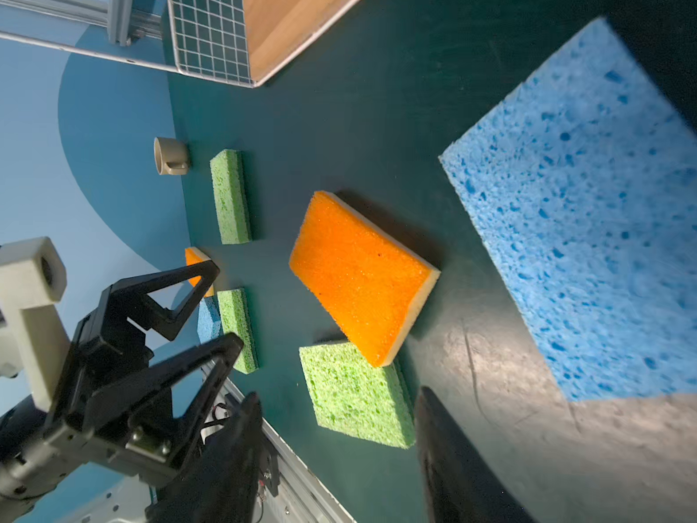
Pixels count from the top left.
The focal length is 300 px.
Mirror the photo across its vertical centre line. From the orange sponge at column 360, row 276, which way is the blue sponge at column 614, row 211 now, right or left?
left
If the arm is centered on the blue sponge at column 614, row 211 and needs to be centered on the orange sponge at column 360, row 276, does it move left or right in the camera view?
left
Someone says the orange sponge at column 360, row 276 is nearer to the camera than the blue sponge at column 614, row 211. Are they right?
no
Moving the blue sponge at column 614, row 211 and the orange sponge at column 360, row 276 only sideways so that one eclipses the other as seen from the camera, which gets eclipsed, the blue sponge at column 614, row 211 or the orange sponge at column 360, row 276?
the orange sponge
